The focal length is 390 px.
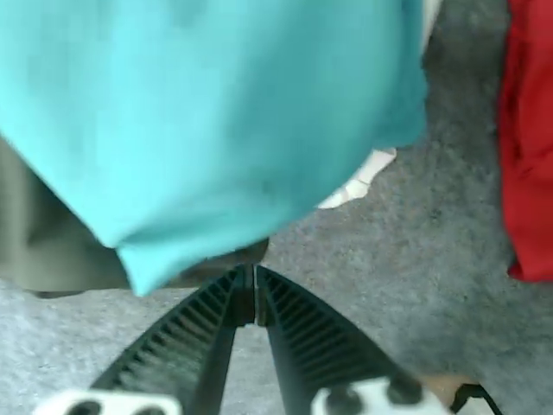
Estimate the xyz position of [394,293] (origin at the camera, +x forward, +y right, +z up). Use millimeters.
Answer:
(236, 72, -51)

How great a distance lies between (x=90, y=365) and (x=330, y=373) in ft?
0.787

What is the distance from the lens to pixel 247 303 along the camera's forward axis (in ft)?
0.398

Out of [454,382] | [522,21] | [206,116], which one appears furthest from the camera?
[454,382]

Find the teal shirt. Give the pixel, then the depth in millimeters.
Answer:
(217, 113), 121 millimeters

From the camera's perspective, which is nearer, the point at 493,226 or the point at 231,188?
the point at 231,188

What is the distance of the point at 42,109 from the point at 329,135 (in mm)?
90

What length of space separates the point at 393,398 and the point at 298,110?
0.087 meters

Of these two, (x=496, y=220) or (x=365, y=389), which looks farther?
(x=496, y=220)

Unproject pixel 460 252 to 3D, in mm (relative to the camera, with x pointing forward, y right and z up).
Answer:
(228, 108, -25)

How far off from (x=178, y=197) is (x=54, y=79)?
0.050 meters

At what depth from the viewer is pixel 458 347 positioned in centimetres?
24.1

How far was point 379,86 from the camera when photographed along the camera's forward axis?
0.128 meters

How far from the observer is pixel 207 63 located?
0.117 m

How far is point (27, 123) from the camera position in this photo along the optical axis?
12.2 centimetres

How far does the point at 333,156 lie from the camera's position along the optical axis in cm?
13.4

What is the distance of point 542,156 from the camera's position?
0.654ft

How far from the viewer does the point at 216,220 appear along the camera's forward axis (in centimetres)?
14.0
